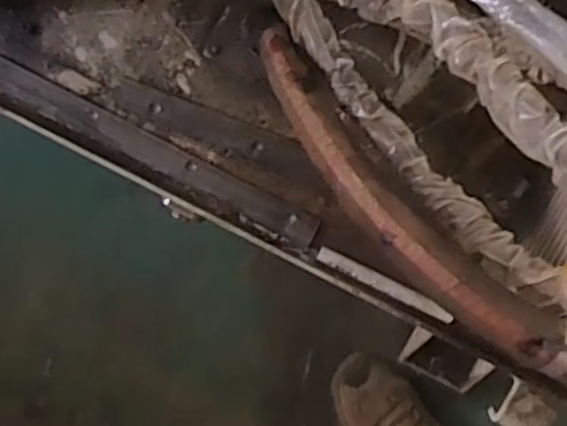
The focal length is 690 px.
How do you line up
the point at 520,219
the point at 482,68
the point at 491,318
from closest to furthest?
the point at 491,318
the point at 482,68
the point at 520,219

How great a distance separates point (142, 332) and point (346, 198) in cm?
64.9

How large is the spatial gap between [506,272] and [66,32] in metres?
0.475

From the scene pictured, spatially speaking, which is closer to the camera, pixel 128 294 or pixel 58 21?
pixel 58 21

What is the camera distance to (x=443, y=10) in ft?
1.763

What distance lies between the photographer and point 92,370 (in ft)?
3.414

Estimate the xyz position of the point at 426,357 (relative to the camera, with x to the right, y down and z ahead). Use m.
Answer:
(0.198, 0.201, 0.972)

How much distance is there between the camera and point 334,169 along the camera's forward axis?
505 millimetres

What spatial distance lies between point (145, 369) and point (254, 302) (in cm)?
19.5

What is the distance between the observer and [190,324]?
3.490ft

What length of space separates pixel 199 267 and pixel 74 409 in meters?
0.289

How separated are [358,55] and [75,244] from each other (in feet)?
1.981

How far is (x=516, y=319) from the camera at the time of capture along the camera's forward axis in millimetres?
444

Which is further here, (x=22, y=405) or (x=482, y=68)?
(x=22, y=405)

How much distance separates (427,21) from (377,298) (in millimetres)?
269

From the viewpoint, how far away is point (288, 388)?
1057 millimetres

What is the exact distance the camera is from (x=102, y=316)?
3.445 ft

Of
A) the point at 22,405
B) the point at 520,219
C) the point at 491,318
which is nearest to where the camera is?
the point at 491,318

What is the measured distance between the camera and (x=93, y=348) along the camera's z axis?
103.9 centimetres

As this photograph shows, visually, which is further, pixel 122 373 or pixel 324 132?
pixel 122 373

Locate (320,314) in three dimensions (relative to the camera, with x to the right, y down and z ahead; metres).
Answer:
(0.055, 0.151, 1.036)

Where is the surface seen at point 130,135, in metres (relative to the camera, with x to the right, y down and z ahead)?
(-0.152, -0.077, 0.685)

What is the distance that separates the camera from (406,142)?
53.5cm
